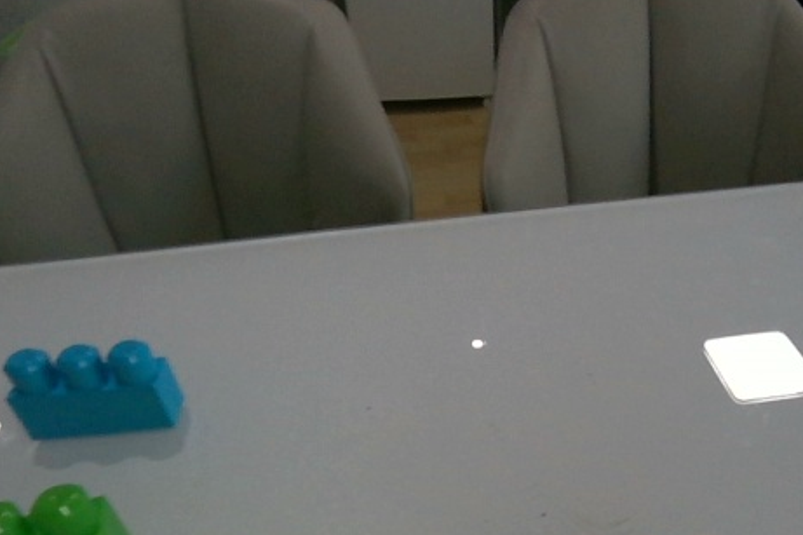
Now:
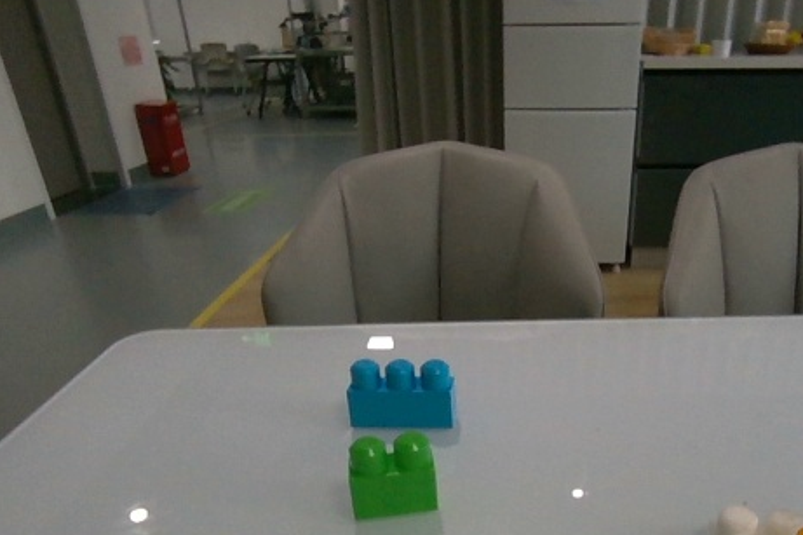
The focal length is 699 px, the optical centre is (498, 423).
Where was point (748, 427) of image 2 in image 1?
[565, 380]
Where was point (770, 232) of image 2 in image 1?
[616, 82]
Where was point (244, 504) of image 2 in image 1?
out of view
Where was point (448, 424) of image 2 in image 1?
[167, 423]
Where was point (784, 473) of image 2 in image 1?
[602, 451]
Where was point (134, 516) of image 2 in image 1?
out of view
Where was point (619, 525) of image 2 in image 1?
out of view
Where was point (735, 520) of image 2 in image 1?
out of view
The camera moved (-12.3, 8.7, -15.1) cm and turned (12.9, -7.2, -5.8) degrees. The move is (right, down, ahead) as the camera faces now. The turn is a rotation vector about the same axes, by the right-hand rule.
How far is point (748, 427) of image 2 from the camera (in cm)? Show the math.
In image 1: (565, 380)
Lens distortion: small
Corrected for the turn = (565, 380) rotated by (-12.9, 7.2, 5.8) degrees = (653, 551)
Parallax in y = 551 - 427 = 124 px
Pixels from centre = 551 - 423 = 128 px
Depth = (focal length * move down - pixels from centre * move ahead) / parallax = (699 * 8.7 - 128 * (-15.1)) / 124 = (6081.3 - (-1932.8)) / 124 = 8014.1 / 124 = 64.6 cm
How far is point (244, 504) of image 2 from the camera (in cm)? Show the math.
In image 1: out of view, so can't triangulate
Depth: about 55.3 cm
